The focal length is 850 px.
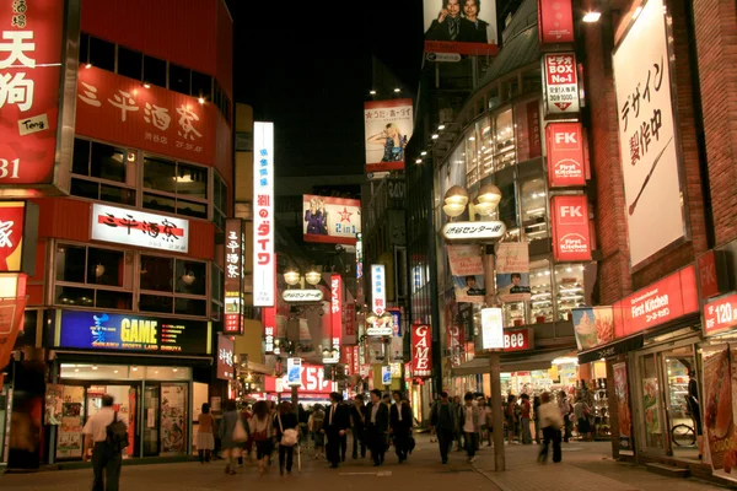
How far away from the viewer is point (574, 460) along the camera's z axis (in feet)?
69.2

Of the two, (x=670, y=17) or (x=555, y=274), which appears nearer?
(x=670, y=17)

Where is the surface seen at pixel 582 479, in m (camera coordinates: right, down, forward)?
(3.93, 4.29, 15.56)

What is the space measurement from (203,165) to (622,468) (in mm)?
15735

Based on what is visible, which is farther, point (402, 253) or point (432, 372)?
point (402, 253)

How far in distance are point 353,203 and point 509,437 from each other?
3838 cm

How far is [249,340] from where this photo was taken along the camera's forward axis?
123 feet

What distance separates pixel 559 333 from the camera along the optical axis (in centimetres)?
3225

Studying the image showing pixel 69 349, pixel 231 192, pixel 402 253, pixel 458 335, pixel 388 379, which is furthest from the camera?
pixel 402 253

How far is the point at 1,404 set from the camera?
22891 millimetres

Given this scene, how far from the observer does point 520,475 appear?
17.0 m

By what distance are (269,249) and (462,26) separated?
58.7 feet

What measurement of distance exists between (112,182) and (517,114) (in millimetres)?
17421

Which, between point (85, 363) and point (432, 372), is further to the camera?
point (432, 372)

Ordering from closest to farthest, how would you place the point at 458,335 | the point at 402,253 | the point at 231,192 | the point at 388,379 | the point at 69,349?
1. the point at 69,349
2. the point at 231,192
3. the point at 458,335
4. the point at 388,379
5. the point at 402,253

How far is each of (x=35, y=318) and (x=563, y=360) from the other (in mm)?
19600

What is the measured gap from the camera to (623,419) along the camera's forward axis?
19.2m

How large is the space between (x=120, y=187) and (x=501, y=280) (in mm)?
12172

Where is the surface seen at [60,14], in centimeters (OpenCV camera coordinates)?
(-550, -414, 1520)

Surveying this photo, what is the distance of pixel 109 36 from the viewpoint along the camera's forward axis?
82.4 ft

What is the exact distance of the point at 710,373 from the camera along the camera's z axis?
13617 millimetres

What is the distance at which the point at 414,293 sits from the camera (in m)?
57.3

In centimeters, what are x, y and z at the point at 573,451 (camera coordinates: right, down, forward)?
(610, 613, 2533)
